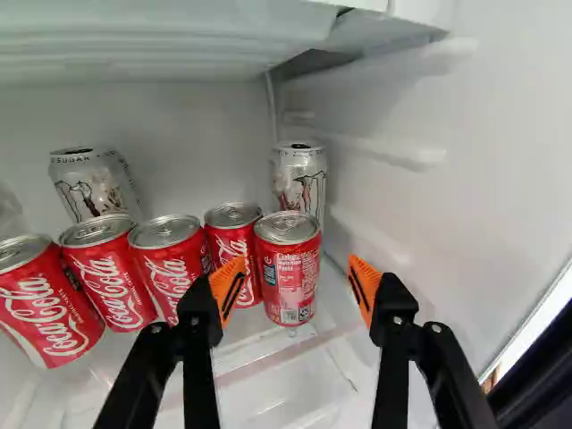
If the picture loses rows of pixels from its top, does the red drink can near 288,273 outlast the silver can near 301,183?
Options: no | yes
yes
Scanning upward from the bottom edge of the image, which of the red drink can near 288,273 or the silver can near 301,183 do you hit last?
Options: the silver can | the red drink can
the silver can
